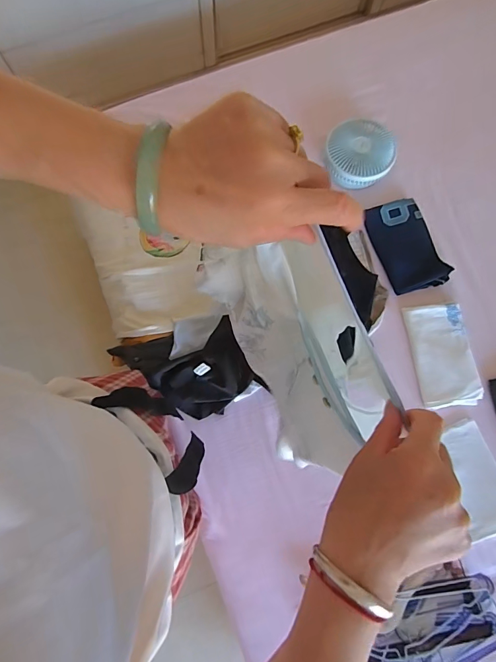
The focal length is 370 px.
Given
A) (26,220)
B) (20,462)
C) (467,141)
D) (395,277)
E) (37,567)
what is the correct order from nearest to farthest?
(37,567)
(20,462)
(395,277)
(467,141)
(26,220)

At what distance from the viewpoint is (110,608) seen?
22.1 centimetres

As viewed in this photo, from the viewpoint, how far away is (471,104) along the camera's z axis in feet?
3.578

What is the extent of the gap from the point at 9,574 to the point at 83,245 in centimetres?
139.9

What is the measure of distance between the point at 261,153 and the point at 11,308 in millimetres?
1519

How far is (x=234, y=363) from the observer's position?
2.739 ft

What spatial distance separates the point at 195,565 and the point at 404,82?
5.276 feet

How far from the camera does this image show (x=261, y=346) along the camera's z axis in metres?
0.733

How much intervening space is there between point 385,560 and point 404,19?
1445 millimetres

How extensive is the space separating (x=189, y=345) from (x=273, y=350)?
0.779 ft

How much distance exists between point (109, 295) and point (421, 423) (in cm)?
81.8

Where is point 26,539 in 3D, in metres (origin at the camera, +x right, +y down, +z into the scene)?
(-0.115, 0.108, 0.183)

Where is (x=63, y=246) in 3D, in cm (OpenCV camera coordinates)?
(-69.7, -31.4, 138.1)

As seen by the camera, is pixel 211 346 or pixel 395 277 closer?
pixel 211 346

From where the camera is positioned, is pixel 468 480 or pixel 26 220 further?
pixel 26 220

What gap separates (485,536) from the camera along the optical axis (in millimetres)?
816

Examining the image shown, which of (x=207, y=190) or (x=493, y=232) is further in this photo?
(x=493, y=232)

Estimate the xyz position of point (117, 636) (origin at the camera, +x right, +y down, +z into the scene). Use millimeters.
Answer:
(-81, 189, 219)

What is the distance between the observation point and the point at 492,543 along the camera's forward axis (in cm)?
81.7

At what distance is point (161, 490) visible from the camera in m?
0.345

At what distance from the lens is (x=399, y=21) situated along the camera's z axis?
113.8 centimetres

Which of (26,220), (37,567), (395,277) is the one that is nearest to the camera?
(37,567)

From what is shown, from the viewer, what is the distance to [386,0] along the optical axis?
156.1 centimetres
